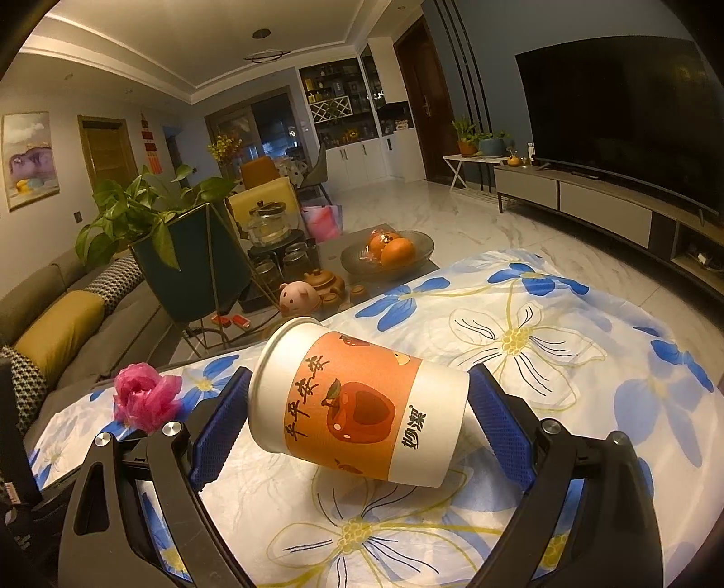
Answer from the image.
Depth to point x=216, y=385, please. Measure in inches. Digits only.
8.9
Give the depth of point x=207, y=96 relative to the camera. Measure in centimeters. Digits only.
317.9
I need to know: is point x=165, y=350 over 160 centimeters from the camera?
no
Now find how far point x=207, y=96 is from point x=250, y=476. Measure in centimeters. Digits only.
519.0
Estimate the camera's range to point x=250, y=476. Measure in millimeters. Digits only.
141
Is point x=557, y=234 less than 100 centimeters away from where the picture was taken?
no
